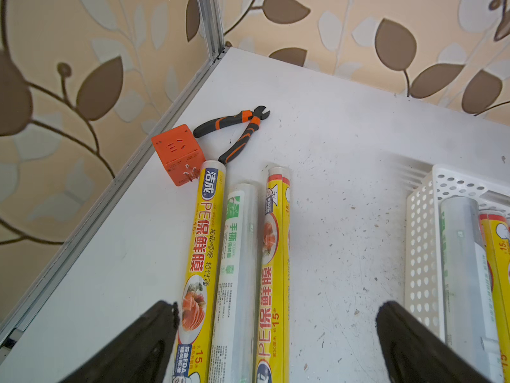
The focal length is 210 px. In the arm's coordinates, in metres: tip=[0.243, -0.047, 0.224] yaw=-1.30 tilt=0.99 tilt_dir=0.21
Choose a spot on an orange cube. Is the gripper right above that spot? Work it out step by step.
Orange cube: at (178, 156)
Where the gripper would land: (261, 318)
Error right in the picture ≈ -0.134 m
Error up in the picture ≈ 0.198 m
Picture right, in the arm's axes = (cos(yaw), sin(yaw)) = (cos(-1.30), sin(-1.30)) = (0.267, -0.964)
Picture up, in the arm's axes = (-sin(yaw), cos(yaw)) = (0.964, 0.267)
Move = error right * picture right + error up * picture up = -0.134 * (0.267, -0.964) + 0.198 * (0.964, 0.267) = (0.155, 0.182) m
New position = tip + move = (0.243, -0.047) + (0.155, 0.182) = (0.398, 0.135) m
Length of the move = sqrt(0.155^2 + 0.182^2) = 0.239 m
Lined up (within 0.02 m)? 0.239 >= 0.02, so no
